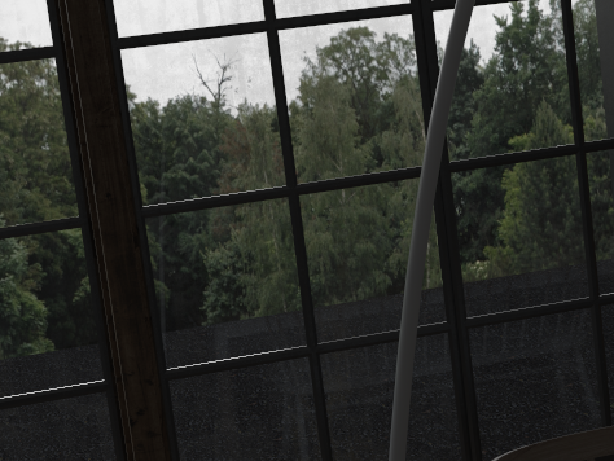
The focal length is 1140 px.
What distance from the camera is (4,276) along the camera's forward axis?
288 cm

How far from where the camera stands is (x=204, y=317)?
3.00 meters

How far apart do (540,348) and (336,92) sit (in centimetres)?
92

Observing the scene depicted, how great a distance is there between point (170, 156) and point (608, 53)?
1.24 metres

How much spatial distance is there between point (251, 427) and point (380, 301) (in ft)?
1.59

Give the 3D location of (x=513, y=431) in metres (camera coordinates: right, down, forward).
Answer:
(0.58, 0.56, 3.21)

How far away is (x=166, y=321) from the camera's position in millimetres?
2978

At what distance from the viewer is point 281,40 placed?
2.98 meters

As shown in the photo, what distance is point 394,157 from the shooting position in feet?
10.1

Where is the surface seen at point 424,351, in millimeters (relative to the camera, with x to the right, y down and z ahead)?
(321, 332, 3134)

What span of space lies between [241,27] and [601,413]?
1482mm

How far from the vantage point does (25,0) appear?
284 centimetres

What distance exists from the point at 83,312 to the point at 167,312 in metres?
0.22

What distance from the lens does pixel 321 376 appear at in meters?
3.08

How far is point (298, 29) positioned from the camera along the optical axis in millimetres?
2991

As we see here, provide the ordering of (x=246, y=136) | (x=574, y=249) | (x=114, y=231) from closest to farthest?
(x=114, y=231) < (x=246, y=136) < (x=574, y=249)

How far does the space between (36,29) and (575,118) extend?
146cm

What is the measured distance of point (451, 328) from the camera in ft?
10.3

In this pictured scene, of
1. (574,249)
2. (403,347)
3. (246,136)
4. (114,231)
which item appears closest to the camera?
(403,347)

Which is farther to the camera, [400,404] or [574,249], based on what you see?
[574,249]

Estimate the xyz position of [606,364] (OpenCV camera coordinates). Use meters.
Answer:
(0.85, 0.38, 3.25)
